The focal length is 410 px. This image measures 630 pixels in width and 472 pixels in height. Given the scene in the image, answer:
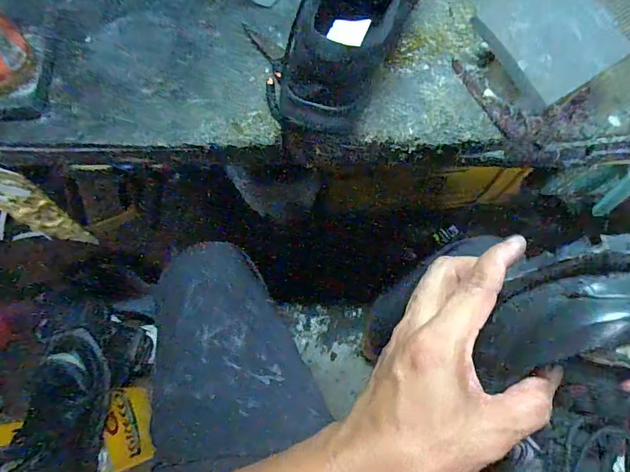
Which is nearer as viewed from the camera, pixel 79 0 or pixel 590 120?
pixel 590 120

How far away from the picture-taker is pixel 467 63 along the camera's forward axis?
45.9cm

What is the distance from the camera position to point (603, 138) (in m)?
0.456

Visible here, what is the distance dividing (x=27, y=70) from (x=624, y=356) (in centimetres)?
57.2

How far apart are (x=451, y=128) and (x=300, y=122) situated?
16.5 cm

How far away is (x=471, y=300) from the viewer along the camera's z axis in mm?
215

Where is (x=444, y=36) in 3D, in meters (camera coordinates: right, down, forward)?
(0.150, -0.228, 0.484)

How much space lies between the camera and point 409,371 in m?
0.205

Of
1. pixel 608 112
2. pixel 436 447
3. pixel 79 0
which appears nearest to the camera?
pixel 436 447

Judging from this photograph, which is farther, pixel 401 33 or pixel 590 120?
pixel 401 33

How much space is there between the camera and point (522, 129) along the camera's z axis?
1.437ft

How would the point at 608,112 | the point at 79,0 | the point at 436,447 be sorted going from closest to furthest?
the point at 436,447
the point at 608,112
the point at 79,0

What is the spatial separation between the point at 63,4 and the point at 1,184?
231 millimetres

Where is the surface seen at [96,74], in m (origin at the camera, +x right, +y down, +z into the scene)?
(-0.272, -0.199, 0.532)

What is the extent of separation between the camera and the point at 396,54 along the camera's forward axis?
48.1cm

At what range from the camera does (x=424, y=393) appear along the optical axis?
0.661 feet

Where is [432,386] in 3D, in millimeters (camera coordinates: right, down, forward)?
(60, 76, 201)

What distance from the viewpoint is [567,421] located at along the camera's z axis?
22.9 cm

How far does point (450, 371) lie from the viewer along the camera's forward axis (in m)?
0.201

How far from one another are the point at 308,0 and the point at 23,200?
0.445 m

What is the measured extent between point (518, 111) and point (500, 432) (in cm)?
34.5

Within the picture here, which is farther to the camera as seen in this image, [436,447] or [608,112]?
[608,112]
